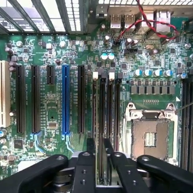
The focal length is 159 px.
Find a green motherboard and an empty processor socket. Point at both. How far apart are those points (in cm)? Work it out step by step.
Green motherboard: at (50, 116), depth ≈ 21.8 cm
Empty processor socket: at (150, 137), depth ≈ 21.8 cm
Offset in the image plane ≈ 14.1 cm
Depth offset = 21.8 − 21.8 = 0.0 cm
Straight-line distance = √(offset in the image plane² + depth offset²) = √(14.1² + 0.0²) = 14.1 cm
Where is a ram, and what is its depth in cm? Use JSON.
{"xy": [97, 128], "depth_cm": 21.7}
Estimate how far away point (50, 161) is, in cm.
9.8
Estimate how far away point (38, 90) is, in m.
0.21
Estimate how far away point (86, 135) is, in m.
0.22
